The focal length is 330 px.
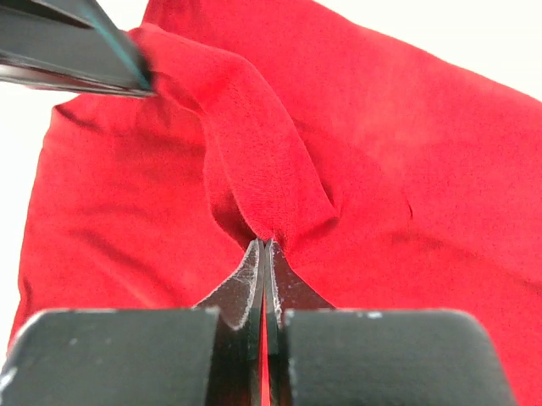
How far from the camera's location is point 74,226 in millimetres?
248

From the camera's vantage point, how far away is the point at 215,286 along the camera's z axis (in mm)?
232

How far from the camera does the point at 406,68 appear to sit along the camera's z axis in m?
0.239

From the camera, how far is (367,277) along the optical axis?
22.5cm

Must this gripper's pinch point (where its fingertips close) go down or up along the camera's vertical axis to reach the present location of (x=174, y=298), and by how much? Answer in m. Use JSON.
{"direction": "down", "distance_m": 0.046}

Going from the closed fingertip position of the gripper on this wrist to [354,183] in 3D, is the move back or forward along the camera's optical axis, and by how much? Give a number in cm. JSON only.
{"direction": "forward", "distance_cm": 7.8}

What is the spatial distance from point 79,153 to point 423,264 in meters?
0.264

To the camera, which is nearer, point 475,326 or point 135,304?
point 475,326

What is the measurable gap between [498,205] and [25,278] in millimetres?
341

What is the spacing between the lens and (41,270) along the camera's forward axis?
246 mm

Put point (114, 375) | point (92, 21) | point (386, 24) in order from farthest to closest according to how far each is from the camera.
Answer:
point (386, 24), point (92, 21), point (114, 375)

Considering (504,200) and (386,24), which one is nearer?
(504,200)

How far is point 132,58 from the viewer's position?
14.8cm

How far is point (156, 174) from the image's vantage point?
24.4 cm

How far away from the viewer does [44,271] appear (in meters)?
0.246

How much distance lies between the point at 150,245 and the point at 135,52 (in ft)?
0.446

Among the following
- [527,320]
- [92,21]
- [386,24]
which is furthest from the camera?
[386,24]

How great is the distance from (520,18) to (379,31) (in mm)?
99

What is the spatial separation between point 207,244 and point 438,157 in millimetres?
171

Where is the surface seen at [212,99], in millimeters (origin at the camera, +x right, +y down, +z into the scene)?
(-27, -50, 157)

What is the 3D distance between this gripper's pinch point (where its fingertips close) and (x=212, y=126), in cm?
6.4

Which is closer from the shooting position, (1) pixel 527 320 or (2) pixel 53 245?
(1) pixel 527 320

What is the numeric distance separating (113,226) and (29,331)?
9.05 inches

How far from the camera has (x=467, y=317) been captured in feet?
0.112

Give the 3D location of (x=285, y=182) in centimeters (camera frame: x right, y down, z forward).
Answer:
(0.8, -1.1, 16.4)

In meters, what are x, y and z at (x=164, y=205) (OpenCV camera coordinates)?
(-0.076, 0.002, 0.242)

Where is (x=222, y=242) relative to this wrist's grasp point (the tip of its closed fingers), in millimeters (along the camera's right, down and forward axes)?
(-31, 6, 84)
